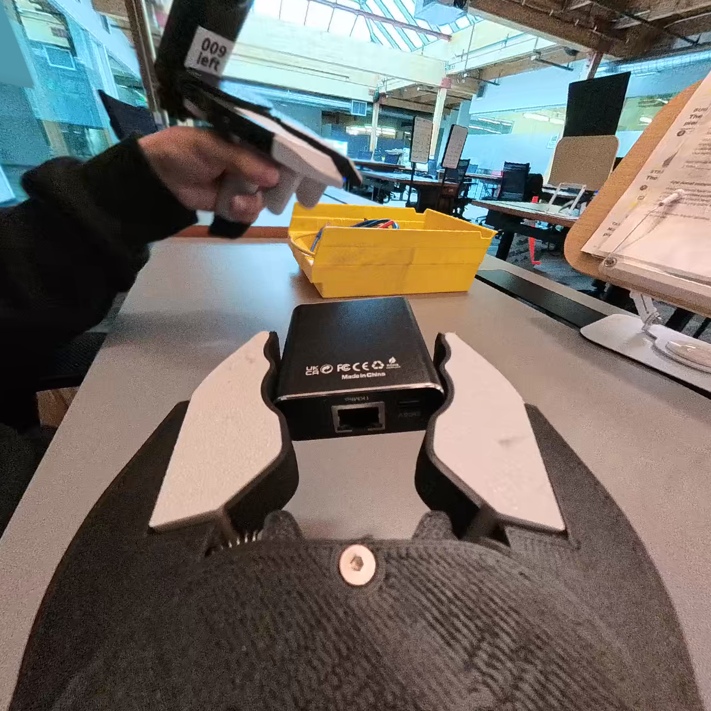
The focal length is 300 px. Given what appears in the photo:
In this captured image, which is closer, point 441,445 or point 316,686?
point 316,686

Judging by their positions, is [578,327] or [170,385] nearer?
[170,385]

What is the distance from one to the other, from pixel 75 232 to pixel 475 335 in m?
0.420

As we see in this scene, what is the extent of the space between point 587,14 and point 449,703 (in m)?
8.286

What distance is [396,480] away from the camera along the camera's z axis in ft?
0.672

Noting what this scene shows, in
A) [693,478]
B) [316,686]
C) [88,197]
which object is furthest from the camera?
[88,197]

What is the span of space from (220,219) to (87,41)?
7084mm

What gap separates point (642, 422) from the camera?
0.278m

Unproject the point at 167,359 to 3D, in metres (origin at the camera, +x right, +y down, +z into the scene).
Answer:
(-0.180, 0.003, 0.293)

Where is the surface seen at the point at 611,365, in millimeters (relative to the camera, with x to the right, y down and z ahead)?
(308, 11, 361)

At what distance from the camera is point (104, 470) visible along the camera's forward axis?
0.191m

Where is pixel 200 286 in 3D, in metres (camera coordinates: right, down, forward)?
(-0.226, -0.102, 0.442)

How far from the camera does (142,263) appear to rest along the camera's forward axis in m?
0.297

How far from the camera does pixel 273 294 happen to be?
0.444 metres

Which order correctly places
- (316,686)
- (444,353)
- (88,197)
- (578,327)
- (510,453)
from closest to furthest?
(316,686), (510,453), (444,353), (88,197), (578,327)

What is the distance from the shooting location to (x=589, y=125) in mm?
1497

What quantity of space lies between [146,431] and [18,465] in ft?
0.331

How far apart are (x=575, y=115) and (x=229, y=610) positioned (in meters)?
2.271

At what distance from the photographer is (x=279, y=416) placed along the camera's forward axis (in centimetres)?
8.4

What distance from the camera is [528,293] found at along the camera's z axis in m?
0.553

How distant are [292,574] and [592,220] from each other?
0.500 meters

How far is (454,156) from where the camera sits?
283.3 cm

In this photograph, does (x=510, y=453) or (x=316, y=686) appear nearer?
(x=316, y=686)
